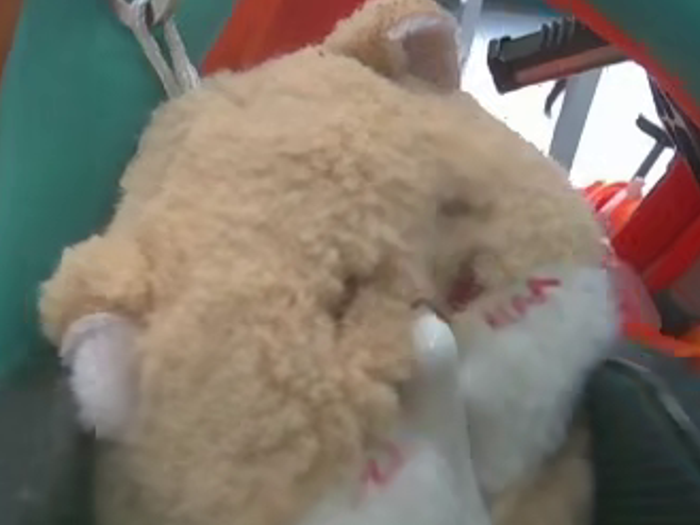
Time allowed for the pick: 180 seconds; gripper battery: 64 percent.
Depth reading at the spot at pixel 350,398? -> ~73mm
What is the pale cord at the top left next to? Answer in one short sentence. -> The pale cord is next to the plush toy's head.
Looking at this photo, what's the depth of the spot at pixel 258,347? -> ~70mm
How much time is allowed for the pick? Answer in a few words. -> 180 seconds
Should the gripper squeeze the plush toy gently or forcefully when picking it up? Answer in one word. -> Gently
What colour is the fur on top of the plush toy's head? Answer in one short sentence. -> The fur on top of its head is light tan.
